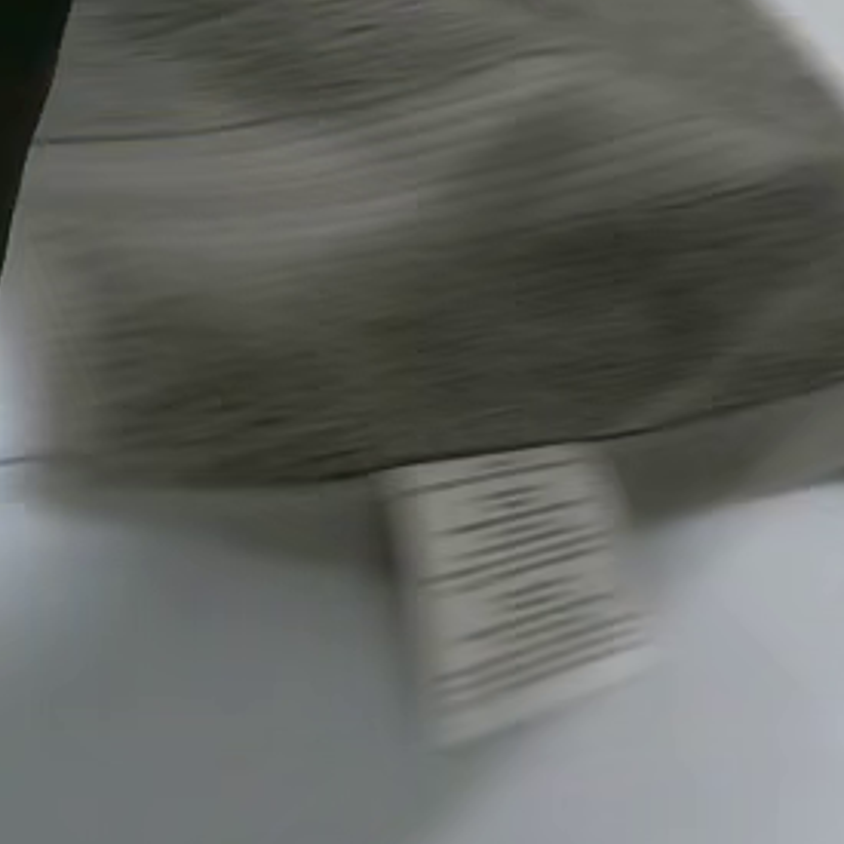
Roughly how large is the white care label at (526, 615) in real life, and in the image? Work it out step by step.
True size ≈ 4.9 cm
Opposite edges: (495, 457), (545, 710)
Size in the image = √((545 - 495)² + (710 - 457)²) = 258 px
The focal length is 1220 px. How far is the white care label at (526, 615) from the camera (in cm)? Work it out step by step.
Distance from the camera = focal length · true size / size in the image = 1220 · 4.9 / 258 = 23.2 cm
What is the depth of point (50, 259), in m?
0.22
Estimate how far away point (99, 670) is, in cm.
19.1
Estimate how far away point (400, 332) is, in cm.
24.5
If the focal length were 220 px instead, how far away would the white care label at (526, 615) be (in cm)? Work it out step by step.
Distance from the camera = focal length · true size / size in the image = 220 · 4.9 / 258 = 4.2 cm
